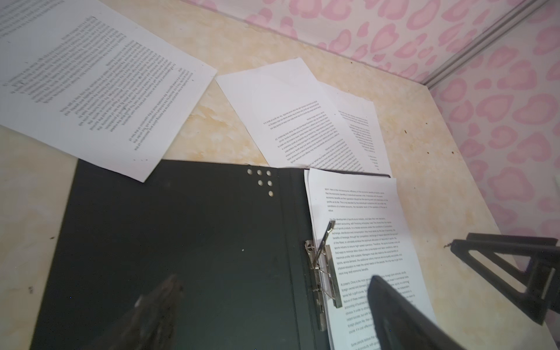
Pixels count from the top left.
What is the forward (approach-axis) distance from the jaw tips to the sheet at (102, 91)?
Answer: The sheet at (102, 91): 202 mm.
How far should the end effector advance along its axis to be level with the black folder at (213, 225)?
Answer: Still 124 mm.
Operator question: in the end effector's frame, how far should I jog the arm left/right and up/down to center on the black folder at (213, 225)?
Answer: Shift 69 mm to the left and 68 mm down.
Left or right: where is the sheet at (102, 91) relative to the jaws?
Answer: It's left for the sheet at (102, 91).
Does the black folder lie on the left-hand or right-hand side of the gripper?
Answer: I'm going with left.
